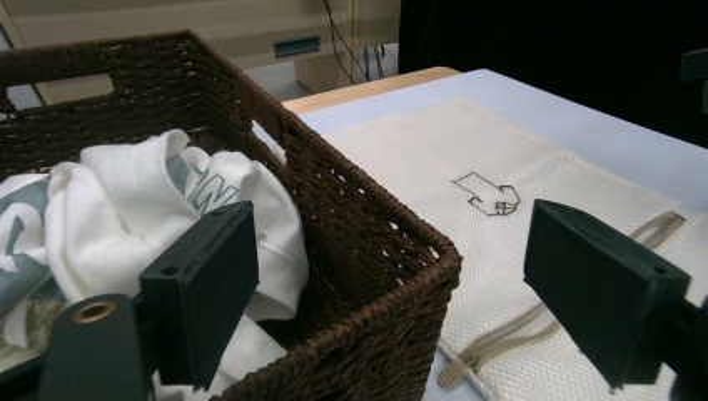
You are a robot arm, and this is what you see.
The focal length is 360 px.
**Question:** Which is farther away in this picture, the bag near (434, 157) or the clothes near (151, 201)?
**Answer:** the bag

**Question:** What's the distance to pixel (106, 134) from the camera position?
**Answer:** around 355 millimetres

**Question:** Figure out whether pixel (107, 54) or pixel (558, 381) is nearer the camera.
**Answer:** pixel (558, 381)

**Question:** Is pixel (620, 243) less than 100 millimetres out from the lens? (yes/no)
**Answer:** yes

**Question:** What depth does the camera see pixel (338, 253) at?
**Answer:** around 222 millimetres

**Question:** camera to pixel (600, 345) distance pls
**Answer:** around 72 millimetres

**Question:** what depth is pixel (438, 117) at
**Answer:** around 496 millimetres

